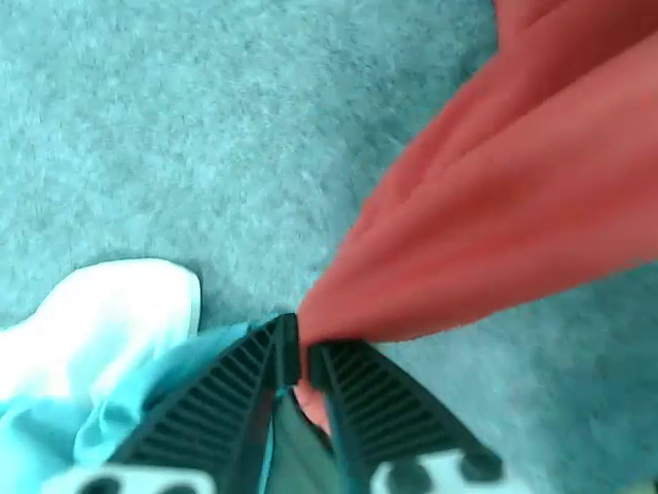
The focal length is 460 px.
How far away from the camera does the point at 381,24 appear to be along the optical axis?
22.6 centimetres

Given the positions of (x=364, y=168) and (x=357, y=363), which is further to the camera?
(x=364, y=168)

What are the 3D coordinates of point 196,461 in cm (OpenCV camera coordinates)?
(-2.3, 3.7, 8.1)

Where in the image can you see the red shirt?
(515, 196)

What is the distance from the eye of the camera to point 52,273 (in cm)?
30.0

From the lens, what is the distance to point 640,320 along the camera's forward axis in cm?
20.1

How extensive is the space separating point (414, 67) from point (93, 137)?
193 mm

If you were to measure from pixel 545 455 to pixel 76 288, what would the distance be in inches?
10.57

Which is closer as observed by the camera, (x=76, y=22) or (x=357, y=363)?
(x=357, y=363)

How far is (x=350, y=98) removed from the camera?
0.763 feet

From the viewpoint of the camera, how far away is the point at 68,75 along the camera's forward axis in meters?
0.284

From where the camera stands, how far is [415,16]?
221 mm

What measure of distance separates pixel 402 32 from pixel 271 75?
2.75 inches

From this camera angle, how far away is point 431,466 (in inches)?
3.00

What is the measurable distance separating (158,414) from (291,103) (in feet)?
0.614

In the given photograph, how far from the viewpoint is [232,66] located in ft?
0.823

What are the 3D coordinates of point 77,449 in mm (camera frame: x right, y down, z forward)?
(-110, 88, 204)

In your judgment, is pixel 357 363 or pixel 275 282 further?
pixel 275 282
